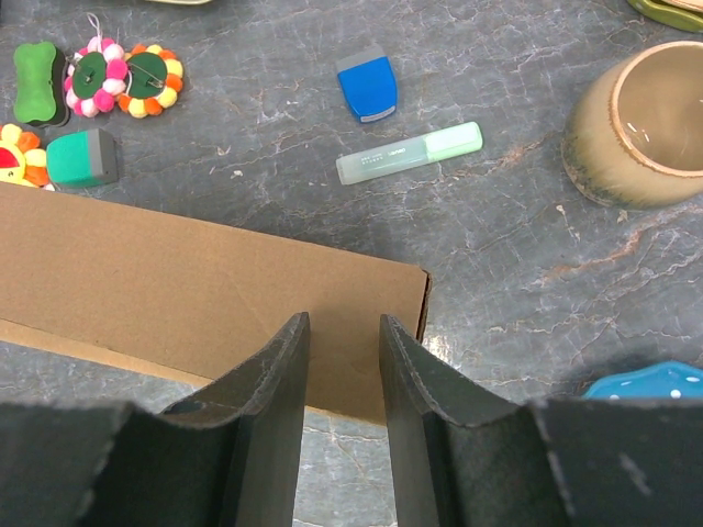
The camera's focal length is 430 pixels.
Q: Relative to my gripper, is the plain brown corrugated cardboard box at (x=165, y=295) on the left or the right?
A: left
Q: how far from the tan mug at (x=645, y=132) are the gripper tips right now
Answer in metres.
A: 0.310 metres
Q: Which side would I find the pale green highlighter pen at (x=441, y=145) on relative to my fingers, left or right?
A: right
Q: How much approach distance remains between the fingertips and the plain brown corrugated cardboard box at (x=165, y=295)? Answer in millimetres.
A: 11 millimetres
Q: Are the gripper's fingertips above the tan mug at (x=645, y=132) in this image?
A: no
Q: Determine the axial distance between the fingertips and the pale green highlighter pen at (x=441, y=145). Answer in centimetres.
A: 20.8 centimetres
